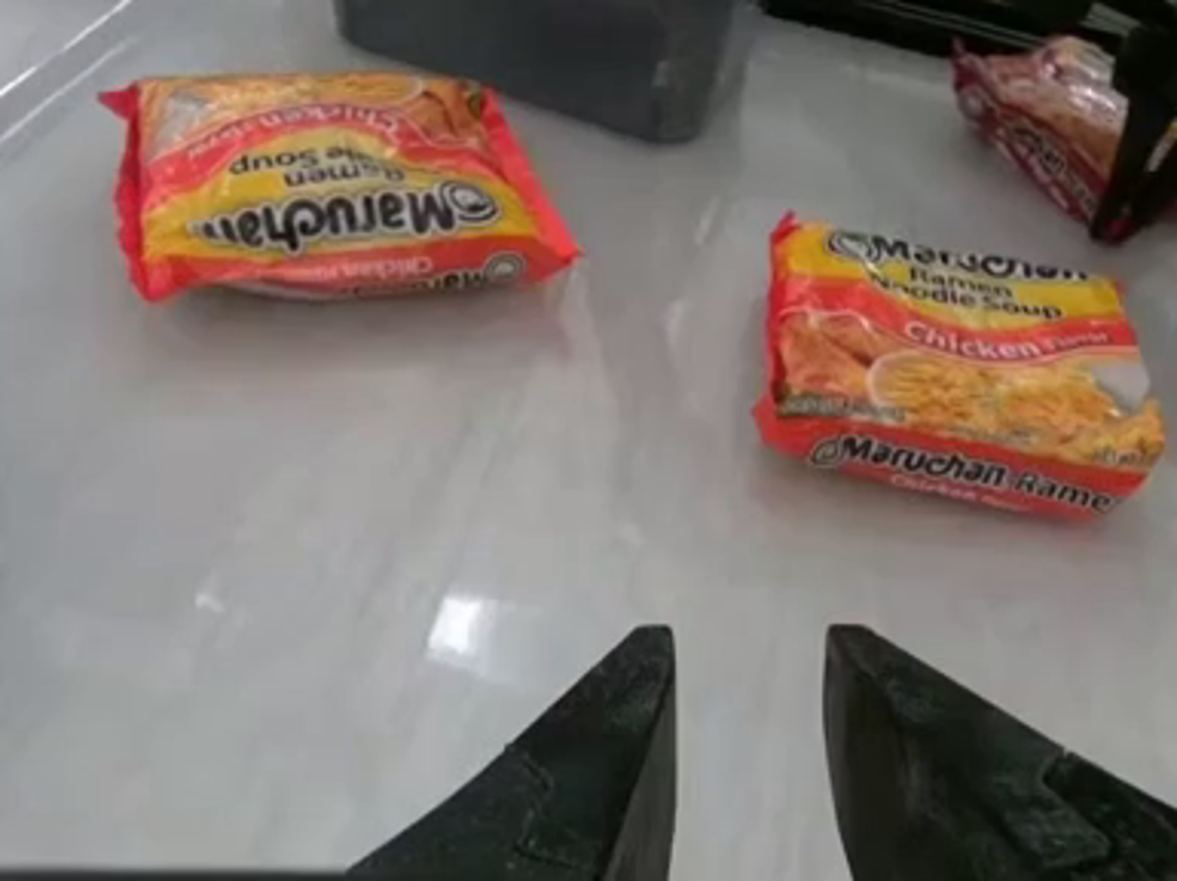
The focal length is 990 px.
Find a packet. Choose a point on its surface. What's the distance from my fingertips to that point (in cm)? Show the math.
Where the fingertips would meet: pixel (751, 685), depth ≈ 11.0 cm
Packet: pixel (322, 185), depth ≈ 31.1 cm
Ahead = object depth - fingertip depth = 31.1 - 11.0 = 20.1 cm
Right of the fingertips ≈ -11.6 cm
Down from the fingertips ≈ -12.2 cm
Total distance = √(ahead² + right² + down²) = √(20.1² + (-11.6)² + (-12.2)²) = 26.2 cm
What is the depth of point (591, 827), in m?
0.064
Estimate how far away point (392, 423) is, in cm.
30.6
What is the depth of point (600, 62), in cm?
41.7
